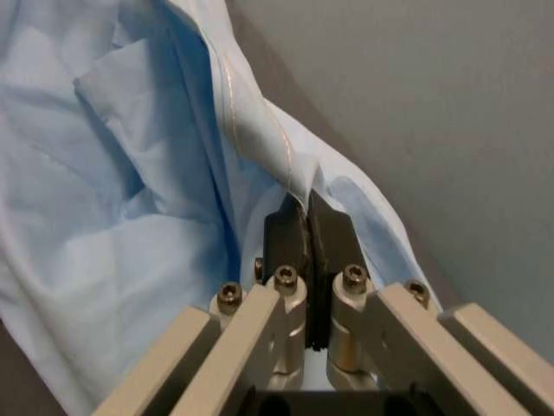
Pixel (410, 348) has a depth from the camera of 6.5cm.
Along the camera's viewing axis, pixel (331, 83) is 58.7cm out.
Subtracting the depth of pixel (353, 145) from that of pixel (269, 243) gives -47.7cm.
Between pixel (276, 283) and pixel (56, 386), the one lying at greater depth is pixel (56, 386).
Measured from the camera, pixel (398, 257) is 24.5cm away.
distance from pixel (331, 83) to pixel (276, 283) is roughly 55.4cm
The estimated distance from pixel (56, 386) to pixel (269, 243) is 14.8cm.
